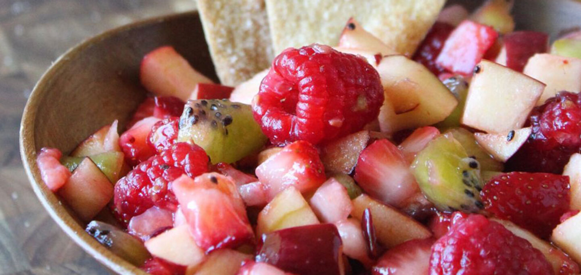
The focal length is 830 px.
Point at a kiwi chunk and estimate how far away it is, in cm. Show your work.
Pixel: (448, 175)
Endpoints: (427, 143), (472, 211)
Size in pixels = sqrt((472 - 427)^2 + (211 - 143)^2) = 82 px
True size: about 1.4 cm
Depth = focal length * true size / size in pixels = 830 * 1.4 / 82 = 14.2 cm
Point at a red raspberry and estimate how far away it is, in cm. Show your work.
Pixel: (317, 95)
Endpoints: (252, 107), (380, 84)
Size in pixels = sqrt((380 - 252)^2 + (107 - 84)^2) = 130 px
True size: about 2.2 cm
Depth = focal length * true size / size in pixels = 830 * 2.2 / 130 = 14.0 cm
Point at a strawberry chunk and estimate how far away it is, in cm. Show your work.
Pixel: (528, 200)
Endpoints: (481, 193), (569, 206)
Size in pixels = sqrt((569 - 481)^2 + (206 - 193)^2) = 89 px
True size: about 1.5 cm
Depth = focal length * true size / size in pixels = 830 * 1.5 / 89 = 14.0 cm
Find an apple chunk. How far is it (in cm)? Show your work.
Pixel: (500, 98)
Endpoints: (462, 116), (538, 80)
Size in pixels = sqrt((538 - 462)^2 + (116 - 80)^2) = 84 px
True size: about 1.6 cm
Depth = focal length * true size / size in pixels = 830 * 1.6 / 84 = 15.8 cm
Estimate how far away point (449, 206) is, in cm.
13.7
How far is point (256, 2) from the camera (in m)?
0.20
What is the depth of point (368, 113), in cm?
14.5
